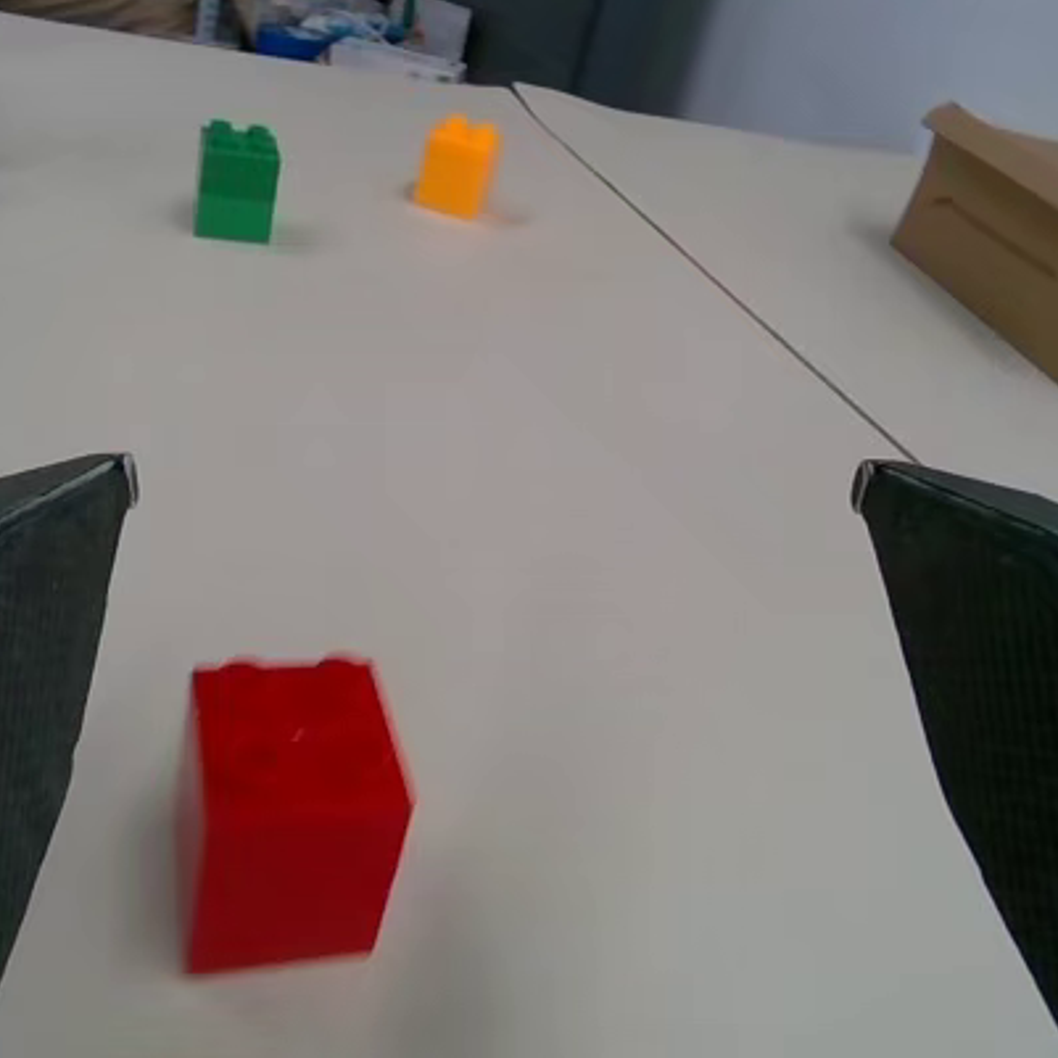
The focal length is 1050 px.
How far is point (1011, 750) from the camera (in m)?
0.075
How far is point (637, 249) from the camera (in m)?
0.530
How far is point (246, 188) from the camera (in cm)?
41.8
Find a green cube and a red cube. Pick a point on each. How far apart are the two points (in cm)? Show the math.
Green cube: pixel (238, 159), depth ≈ 41.1 cm
Red cube: pixel (296, 795), depth ≈ 15.4 cm
Offset across the image ≈ 16.7 cm
Depth offset = 41.1 - 15.4 = 25.7 cm
Straight-line distance = √(offset across the image² + depth offset²) = √(16.7² + 25.7²) = 30.6 cm
